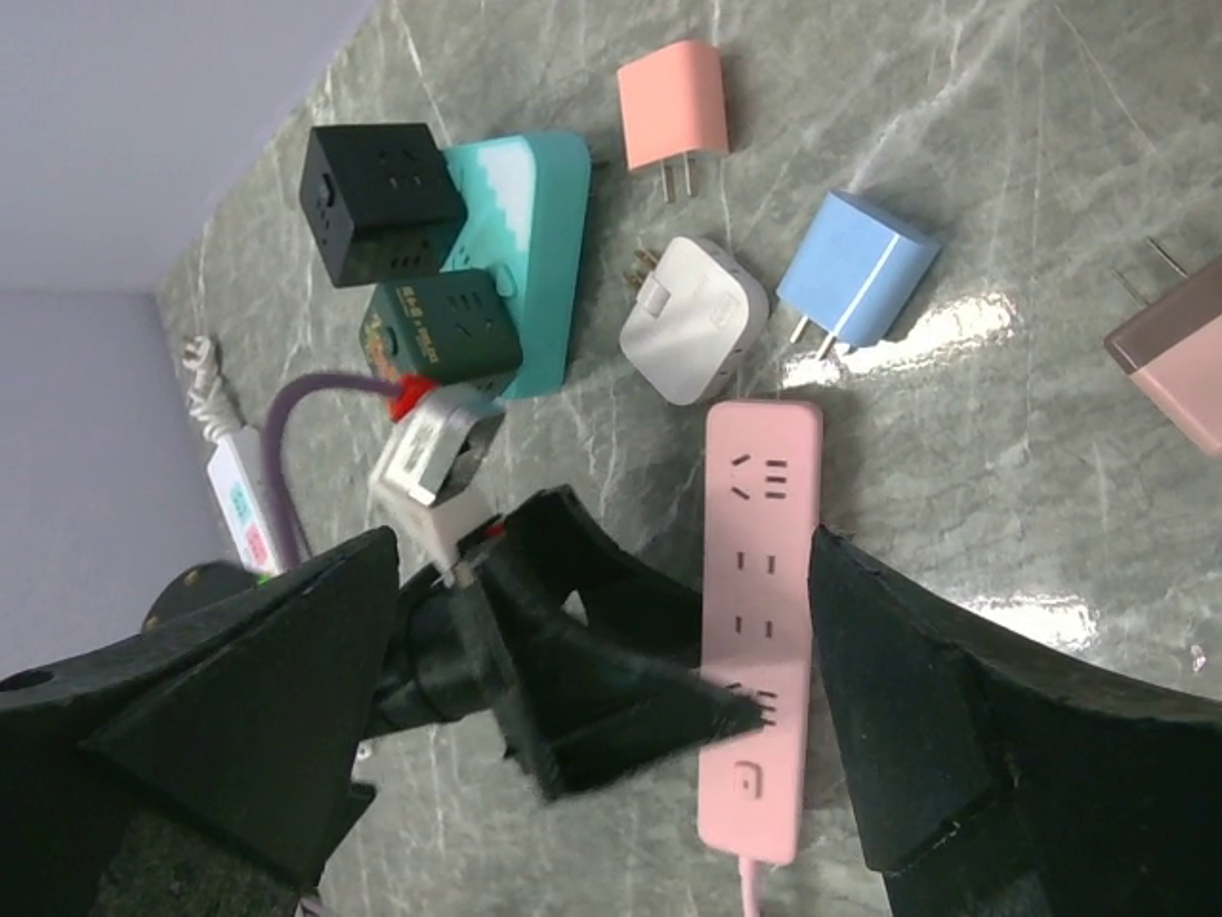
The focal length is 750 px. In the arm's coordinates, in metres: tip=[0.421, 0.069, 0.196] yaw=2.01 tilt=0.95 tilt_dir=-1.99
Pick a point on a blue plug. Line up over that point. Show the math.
Blue plug: at (860, 266)
Going straight down, the gripper lands at: (947, 427)
Gap right in the image ≈ -0.024 m
Gap up in the image ≈ 0.059 m
Image right, in the arm's axes = (cos(yaw), sin(yaw)) = (cos(2.01), sin(2.01)) = (-0.425, 0.905)
Image up, in the arm's axes = (-sin(yaw), cos(yaw)) = (-0.905, -0.425)
Move = gap right × image right + gap up × image up = -0.024 × (-0.425, 0.905) + 0.059 × (-0.905, -0.425) = (-0.043, -0.047) m
New position = tip + move = (0.421, 0.069) + (-0.043, -0.047) = (0.378, 0.022) m
Distance to move = √((-0.043)² + (-0.047)²) = 0.064 m
Lined up before moving (within 0.02 m)? 0.064 ≥ 0.02, so no
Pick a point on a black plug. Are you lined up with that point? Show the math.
Black plug: at (384, 209)
Going straight down, the gripper lands at: (947, 427)
Gap right in the image ≈ -0.237 m
Gap up in the image ≈ 0.089 m
Image right, in the arm's axes = (cos(yaw), sin(yaw)) = (cos(2.01), sin(2.01)) = (-0.425, 0.905)
Image up, in the arm's axes = (-sin(yaw), cos(yaw)) = (-0.905, -0.425)
Move = gap right × image right + gap up × image up = -0.237 × (-0.425, 0.905) + 0.089 × (-0.905, -0.425) = (0.020, -0.252) m
New position = tip + move = (0.421, 0.069) + (0.020, -0.252) = (0.441, -0.183) m
Distance to move = √(0.020² + (-0.252)²) = 0.253 m
Lined up (within 0.02 m)? 0.253 ≥ 0.02, so no
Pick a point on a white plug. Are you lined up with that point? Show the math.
White plug: at (697, 316)
Going straight down, the gripper lands at: (947, 427)
Gap right in the image ≈ -0.102 m
Gap up in the image ≈ 0.039 m
Image right, in the arm's axes = (cos(yaw), sin(yaw)) = (cos(2.01), sin(2.01)) = (-0.425, 0.905)
Image up, in the arm's axes = (-sin(yaw), cos(yaw)) = (-0.905, -0.425)
Move = gap right × image right + gap up × image up = -0.102 × (-0.425, 0.905) + 0.039 × (-0.905, -0.425) = (0.008, -0.109) m
New position = tip + move = (0.421, 0.069) + (0.008, -0.109) = (0.429, -0.040) m
Distance to move = √(0.008² + (-0.109)²) = 0.109 m
Lined up (within 0.02 m)? 0.109 ≥ 0.02, so no
